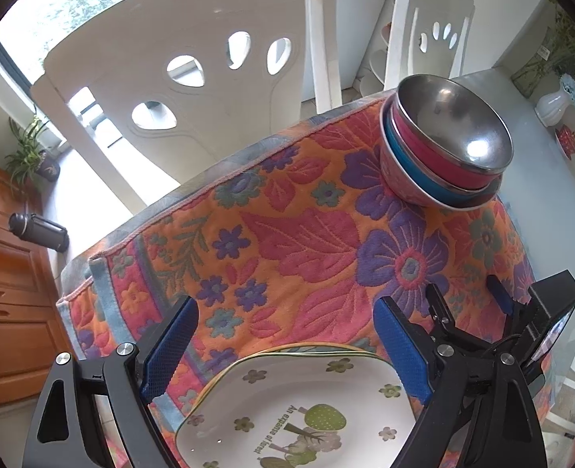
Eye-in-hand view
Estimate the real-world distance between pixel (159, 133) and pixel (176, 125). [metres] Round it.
0.02 metres.
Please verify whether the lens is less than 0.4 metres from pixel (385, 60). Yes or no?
No.
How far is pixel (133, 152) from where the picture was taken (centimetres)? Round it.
23 centimetres.
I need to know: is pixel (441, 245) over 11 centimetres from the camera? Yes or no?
Yes.
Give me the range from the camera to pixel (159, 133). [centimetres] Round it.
24 centimetres.
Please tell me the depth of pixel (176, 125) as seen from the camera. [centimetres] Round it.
25 centimetres.
